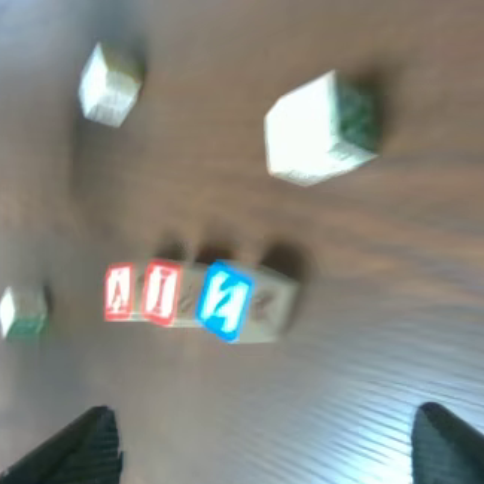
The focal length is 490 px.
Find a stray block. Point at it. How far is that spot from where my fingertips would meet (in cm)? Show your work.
Where the fingertips would meet: at (258, 443), depth ≈ 9.5 cm
Stray block: at (23, 307), depth ≈ 41.2 cm
Forward = object depth − fingertip depth = 41.2 − 9.5 = 31.7 cm
Right of the fingertips ≈ -20.2 cm
Down from the fingertips ≈ 0.1 cm
Straight-line distance = √(forward² + right² + down²) = √(31.7² + (-20.2)² + 0.1²) = 37.6 cm
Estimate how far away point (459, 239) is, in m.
0.18
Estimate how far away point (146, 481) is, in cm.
30.5
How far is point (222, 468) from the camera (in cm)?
25.8
